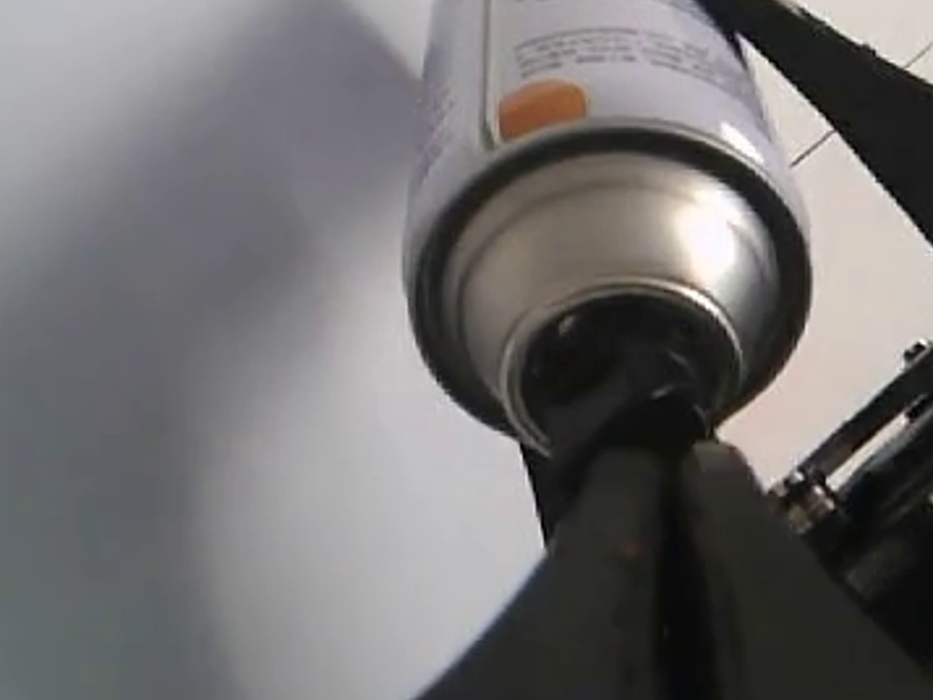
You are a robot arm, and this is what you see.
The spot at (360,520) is 0 inches above the tabletop.
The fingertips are 6 inches off the tabletop.
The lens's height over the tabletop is 10 inches.
